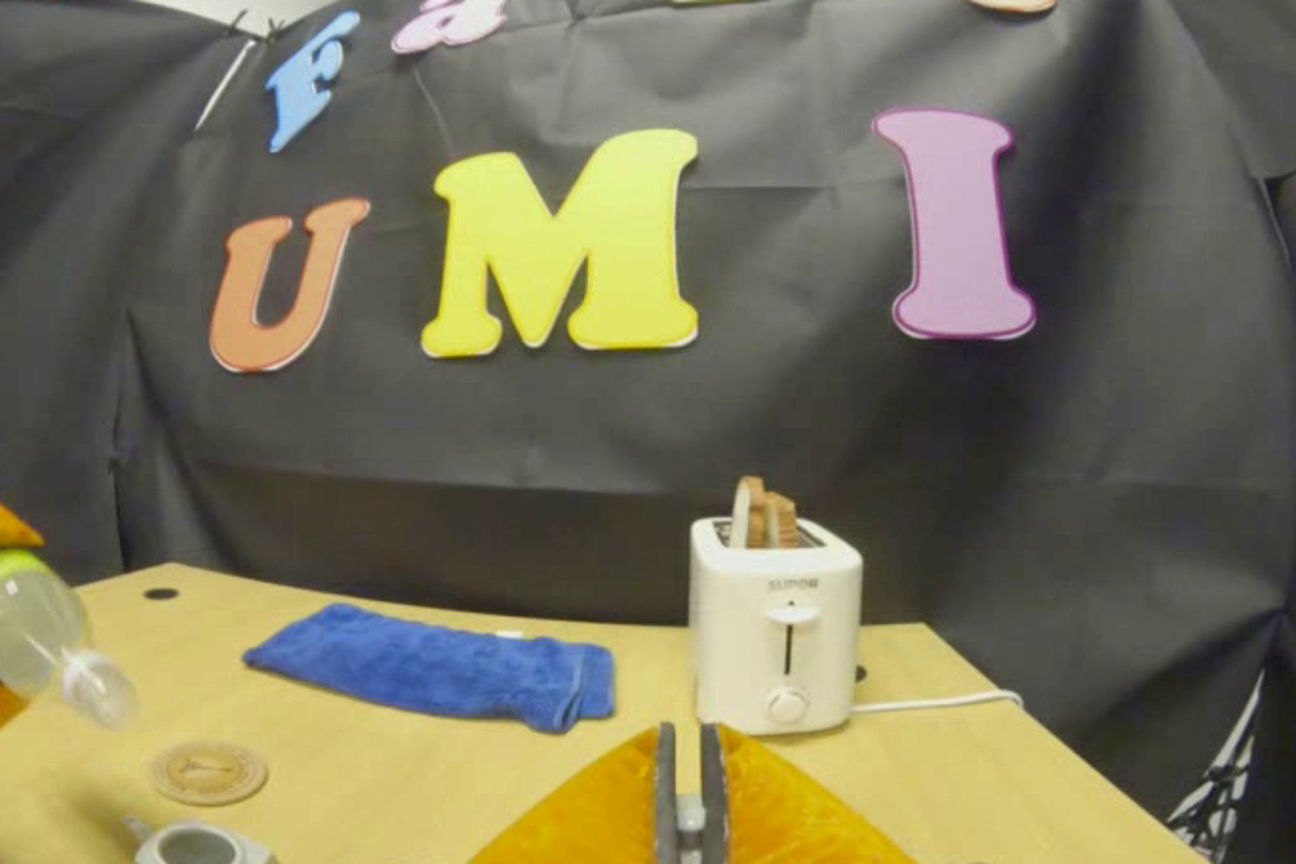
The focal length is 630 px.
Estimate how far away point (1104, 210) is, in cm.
49.7
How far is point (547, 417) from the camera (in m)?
0.70
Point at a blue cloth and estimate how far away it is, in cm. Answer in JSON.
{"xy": [431, 668], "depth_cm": 54.6}
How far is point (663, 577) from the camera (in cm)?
71.6
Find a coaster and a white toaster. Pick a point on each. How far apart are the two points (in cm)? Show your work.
Coaster: pixel (210, 773), depth: about 31.6 cm
White toaster: pixel (769, 592), depth: about 43.7 cm
Difference in the image plane: about 43.1 cm
Depth difference = 43.7 - 31.6 = 12.1 cm
Straight-line distance = sqrt(difference in the image plane^2 + depth difference^2) = sqrt(43.1^2 + 12.1^2) = 44.8 cm
